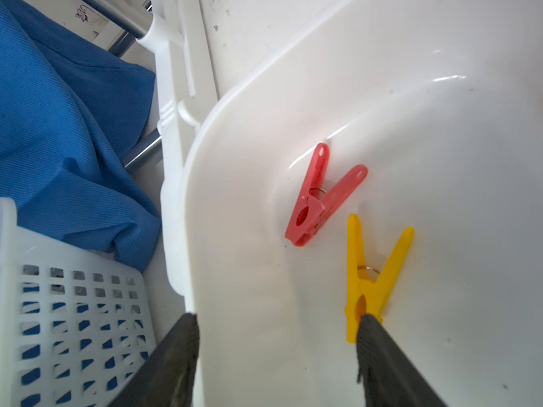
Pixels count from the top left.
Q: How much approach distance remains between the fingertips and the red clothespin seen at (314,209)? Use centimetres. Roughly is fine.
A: 6 cm
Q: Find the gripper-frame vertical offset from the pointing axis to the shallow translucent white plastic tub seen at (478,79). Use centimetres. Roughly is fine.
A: Up: 7 cm
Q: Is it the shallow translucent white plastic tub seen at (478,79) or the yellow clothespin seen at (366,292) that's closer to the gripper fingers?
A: The yellow clothespin
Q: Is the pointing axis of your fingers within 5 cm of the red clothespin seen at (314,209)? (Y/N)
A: Y
